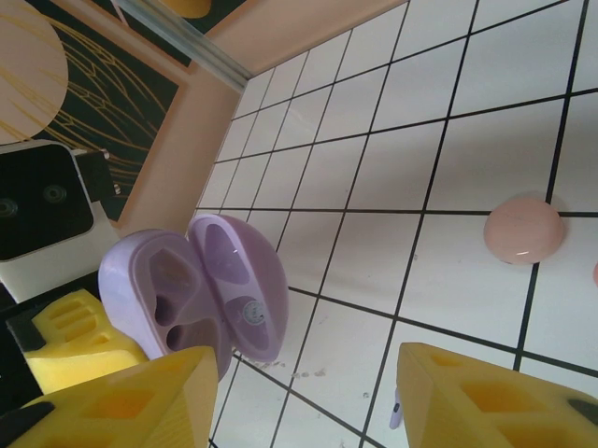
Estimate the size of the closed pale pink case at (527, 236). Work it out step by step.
Actual size ≈ 4.8 cm
Edges: (502, 202), (544, 258)
Size in pixels = √((544 - 502)² + (258 - 202)²) = 70 px
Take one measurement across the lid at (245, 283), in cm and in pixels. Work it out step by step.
Actual size ≈ 2.3 cm
Edges: (214, 297), (283, 268)
Size in pixels = √((283 - 214)² + (297 - 268)²) = 75 px
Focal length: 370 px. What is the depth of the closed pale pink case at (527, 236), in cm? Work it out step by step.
Depth = focal length · actual size / size in pixels = 370 · 4.8 / 70 = 25.4 cm
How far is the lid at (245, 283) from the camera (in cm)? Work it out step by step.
Depth = focal length · actual size / size in pixels = 370 · 2.3 / 75 = 11.3 cm
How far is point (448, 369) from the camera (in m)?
0.074
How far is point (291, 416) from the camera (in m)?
0.363
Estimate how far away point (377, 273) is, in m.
0.354
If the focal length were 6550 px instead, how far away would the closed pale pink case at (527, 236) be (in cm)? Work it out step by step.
Depth = focal length · actual size / size in pixels = 6550 · 4.8 / 70 = 449.1 cm
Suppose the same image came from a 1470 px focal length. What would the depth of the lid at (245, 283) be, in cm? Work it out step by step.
Depth = focal length · actual size / size in pixels = 1470 · 2.3 / 75 = 45.1 cm
